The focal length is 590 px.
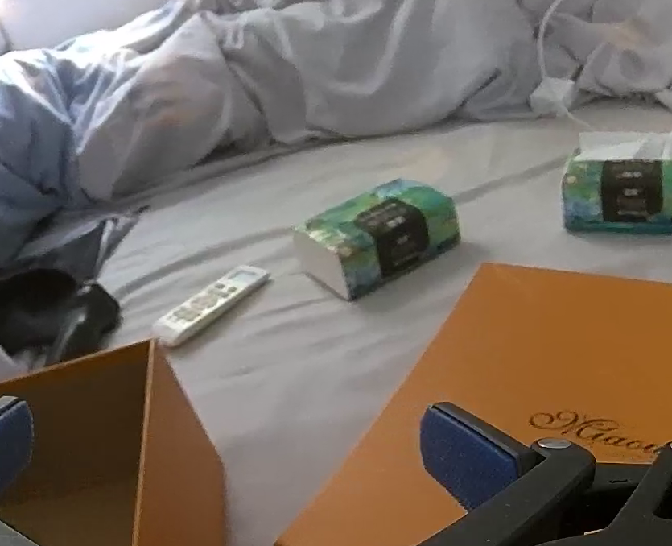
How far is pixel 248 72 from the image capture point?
0.92 meters

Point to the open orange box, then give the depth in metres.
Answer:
(105,445), 0.365 metres

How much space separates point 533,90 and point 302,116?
35.0 cm

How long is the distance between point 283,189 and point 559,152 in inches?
14.01

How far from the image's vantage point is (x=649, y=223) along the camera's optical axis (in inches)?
18.21

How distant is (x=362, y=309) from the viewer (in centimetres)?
50.5

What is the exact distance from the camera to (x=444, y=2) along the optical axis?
32.04 inches

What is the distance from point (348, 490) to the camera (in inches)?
11.44

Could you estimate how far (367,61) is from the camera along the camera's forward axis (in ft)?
2.80

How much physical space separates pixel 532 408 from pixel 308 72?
0.70 m

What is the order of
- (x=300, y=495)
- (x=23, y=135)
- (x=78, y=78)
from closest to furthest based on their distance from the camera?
(x=300, y=495) → (x=23, y=135) → (x=78, y=78)

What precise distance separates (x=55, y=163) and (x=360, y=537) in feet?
2.75

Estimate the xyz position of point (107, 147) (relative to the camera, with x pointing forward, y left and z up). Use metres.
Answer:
(0.894, 0.356, 0.199)

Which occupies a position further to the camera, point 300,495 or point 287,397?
point 287,397

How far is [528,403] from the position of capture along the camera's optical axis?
12.02 inches

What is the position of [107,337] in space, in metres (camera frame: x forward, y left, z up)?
(0.579, 0.229, -0.066)

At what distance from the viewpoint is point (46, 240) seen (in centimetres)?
89.3
